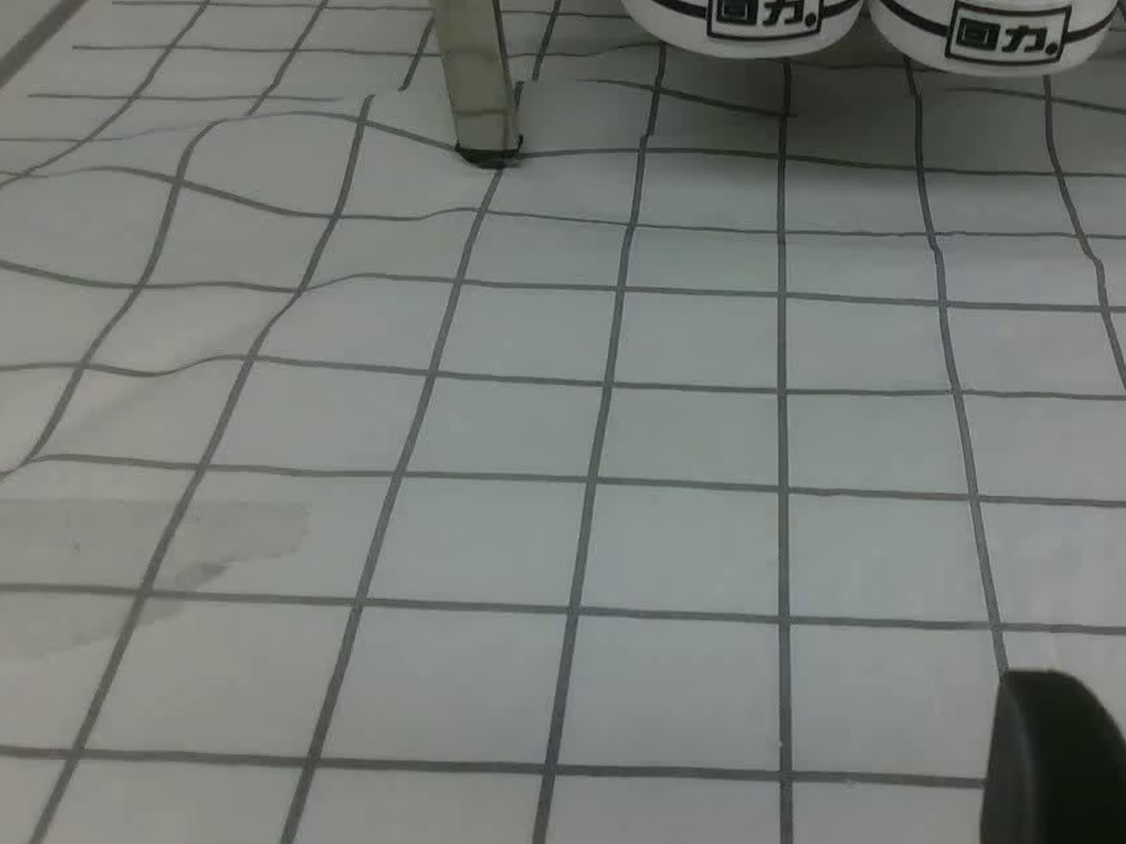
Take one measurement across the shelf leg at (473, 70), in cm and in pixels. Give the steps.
Physical size: about 2.1 cm
Edges: (445, 75), (508, 65)
Apparent size = sqrt((508 - 445)^2 + (75 - 65)^2) = 64 px
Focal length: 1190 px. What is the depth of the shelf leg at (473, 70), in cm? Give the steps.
Distance = focal length * physical size / apparent size = 1190 * 2.1 / 64 = 39.0 cm
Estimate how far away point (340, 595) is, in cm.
27.4
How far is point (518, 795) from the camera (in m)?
0.24
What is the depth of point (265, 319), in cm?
34.4
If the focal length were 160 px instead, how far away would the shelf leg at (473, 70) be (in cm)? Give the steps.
Distance = focal length * physical size / apparent size = 160 * 2.1 / 64 = 5.2 cm
